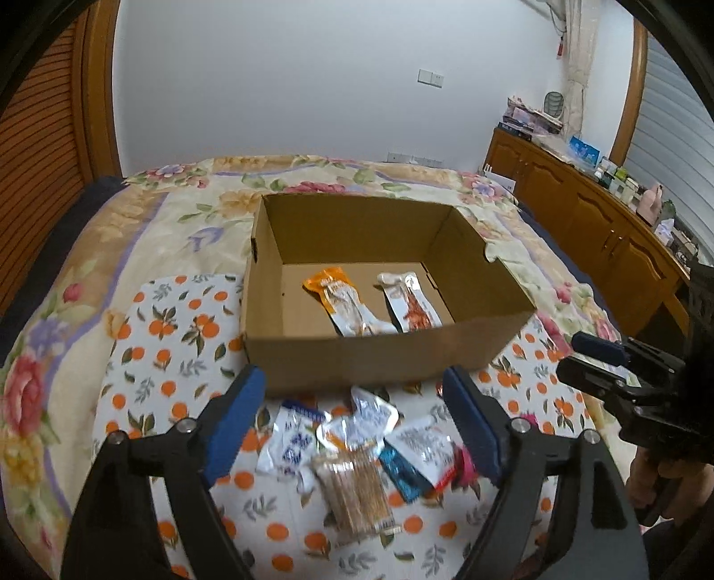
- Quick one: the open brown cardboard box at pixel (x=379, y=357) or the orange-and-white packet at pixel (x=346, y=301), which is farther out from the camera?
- The orange-and-white packet, by depth.
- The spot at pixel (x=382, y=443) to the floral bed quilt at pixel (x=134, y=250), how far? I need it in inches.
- ~21.2 in
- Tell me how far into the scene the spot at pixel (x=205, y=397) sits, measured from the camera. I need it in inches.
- Maybe 10.3 in.
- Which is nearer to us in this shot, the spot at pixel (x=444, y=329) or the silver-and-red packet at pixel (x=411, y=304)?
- I'd say the spot at pixel (x=444, y=329).
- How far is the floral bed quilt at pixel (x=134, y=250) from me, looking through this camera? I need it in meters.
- Roughly 0.402 m.
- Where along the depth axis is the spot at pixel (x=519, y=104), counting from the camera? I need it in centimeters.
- I'd say 127.7 cm.
